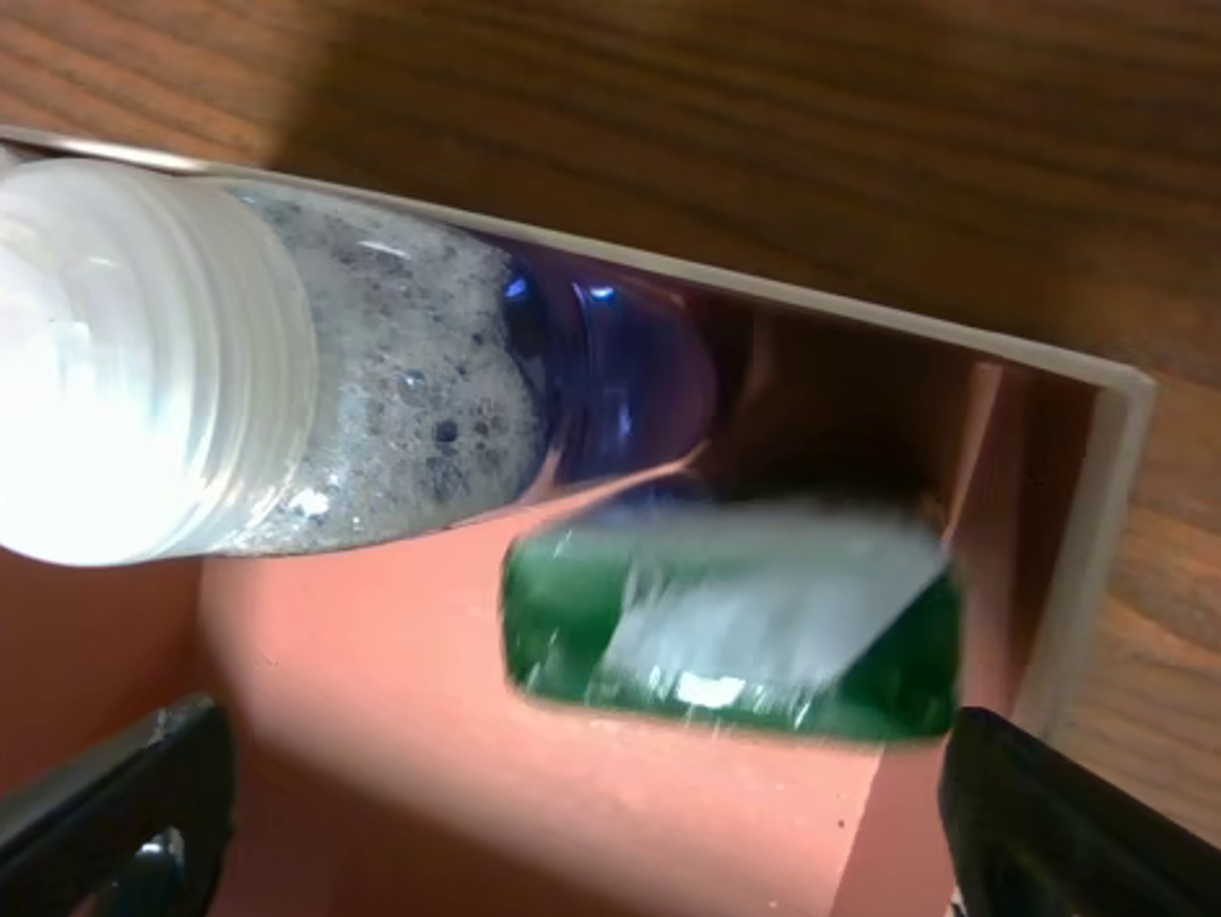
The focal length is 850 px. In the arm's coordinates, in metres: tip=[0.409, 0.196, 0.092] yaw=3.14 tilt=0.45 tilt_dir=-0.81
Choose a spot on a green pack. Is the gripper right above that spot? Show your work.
Green pack: pixel (731, 624)
Where the gripper would land: (610, 727)
Error right in the picture ≈ 0.015 m
Error up in the picture ≈ 0.016 m
Picture right, in the arm's axes = (cos(yaw), sin(yaw)) = (cos(3.14), sin(3.14)) = (-1.000, 0.002)
Picture up, in the arm's axes = (-sin(yaw), cos(yaw)) = (-0.002, -1.000)
Move = error right · picture right + error up · picture up = 0.015 · (-1.000, 0.002) + 0.016 · (-0.002, -1.000) = (-0.015, -0.016) m
Target = tip + move = (0.409, 0.196) + (-0.015, -0.016) = (0.394, 0.180) m
Length of the move = √((-0.015)² + (-0.016)²) = 0.022 m
Lined up (within 0.02 m)? 0.022 ≥ 0.02, so no
